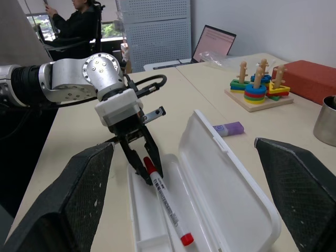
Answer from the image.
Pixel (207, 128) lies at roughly 0.28 m from the camera.
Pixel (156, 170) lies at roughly 0.30 m from the camera.
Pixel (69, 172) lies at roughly 0.07 m from the camera.
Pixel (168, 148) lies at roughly 0.39 m from the camera.
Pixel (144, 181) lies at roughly 0.32 m from the camera.
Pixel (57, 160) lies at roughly 0.38 m from the camera.
